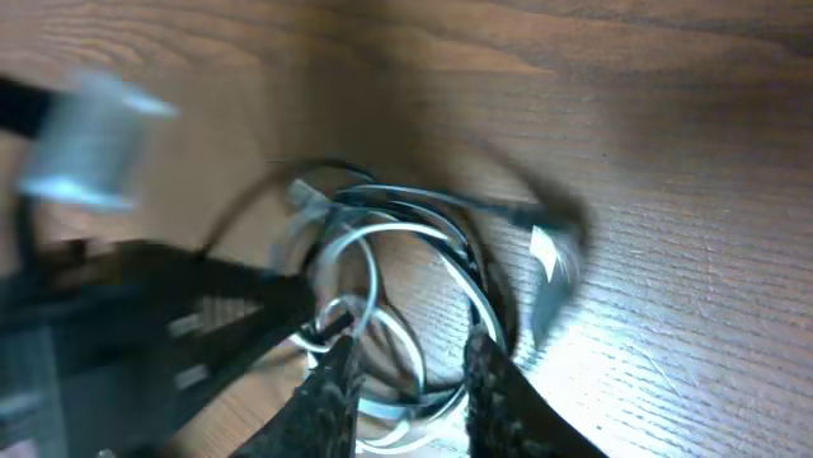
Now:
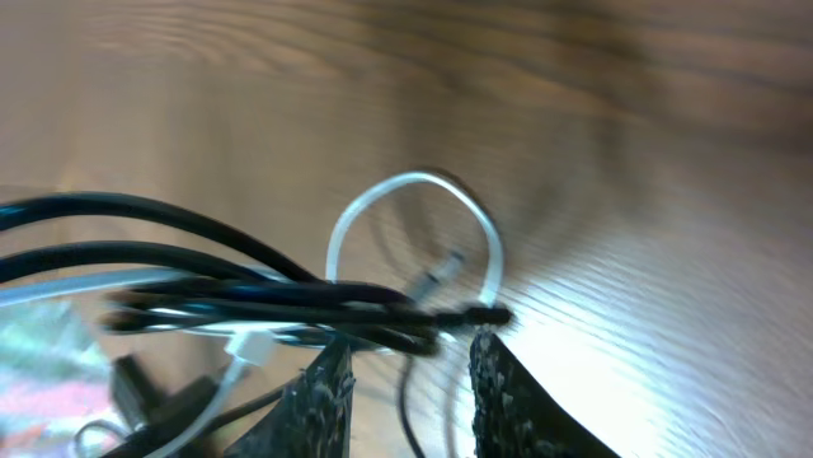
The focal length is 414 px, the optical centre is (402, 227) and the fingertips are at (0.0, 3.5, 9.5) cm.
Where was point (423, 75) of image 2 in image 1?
[337, 50]
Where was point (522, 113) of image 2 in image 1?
[444, 80]
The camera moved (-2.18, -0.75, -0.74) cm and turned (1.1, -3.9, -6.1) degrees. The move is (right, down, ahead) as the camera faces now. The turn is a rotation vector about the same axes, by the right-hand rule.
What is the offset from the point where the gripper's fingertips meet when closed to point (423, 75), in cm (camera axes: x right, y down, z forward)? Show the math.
Match in image 1: (337, 50)
Lens distortion: small
Without the rotation = (337, 50) rotated by (-1.1, 3.9, 6.1) degrees = (384, 56)
Parallax in x = 384 − 423 = -39 px
Pixels from centre = 384 − 402 = -18 px
Depth = (focal length × move right − pixels from centre × move ahead) / parallax = (414 × (-2.18) − (-18) × (-0.74)) / (-39) = (-902.52 − 13.32) / (-39) = -915.84 / (-39) = 23.5 cm
Right of the camera = (x − centre x) × depth / focal length = (423 − 402) × 23.5 / 414 = 1.2 cm
Down from the camera = (y − centre y) × depth / focal length = (75 − 227) × 23.5 / 414 = -8.6 cm
Offset = (right, down, depth) − fingertips = (1.2, -8.6, 23.5) − (0.0, 3.5, 9.5) = (1.2, -12.1, 14.0) cm
If I closed now, would that point be between the fingertips? no
